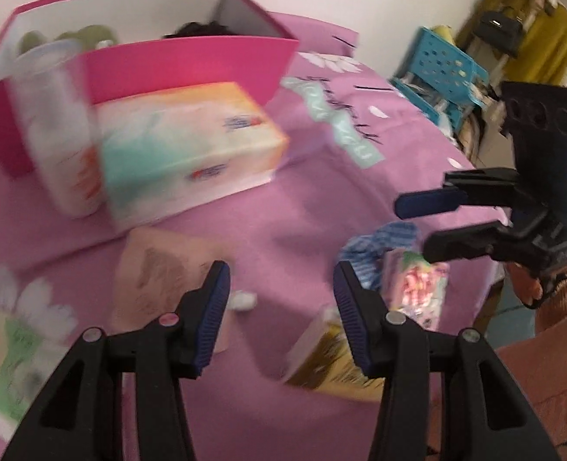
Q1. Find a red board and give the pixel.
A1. I don't see a red board.

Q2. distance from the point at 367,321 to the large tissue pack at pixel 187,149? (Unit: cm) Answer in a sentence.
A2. From the point at 367,321 to the large tissue pack at pixel 187,149 it is 13 centimeters.

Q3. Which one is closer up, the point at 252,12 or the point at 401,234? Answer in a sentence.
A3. Of the point at 252,12 and the point at 401,234, the shallower in depth is the point at 401,234.

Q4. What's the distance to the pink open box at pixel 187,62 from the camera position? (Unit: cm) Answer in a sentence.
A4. The pink open box at pixel 187,62 appears at a camera distance of 16 centimeters.

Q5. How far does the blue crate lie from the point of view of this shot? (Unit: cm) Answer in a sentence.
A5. The image puts the blue crate at a depth of 61 centimeters.

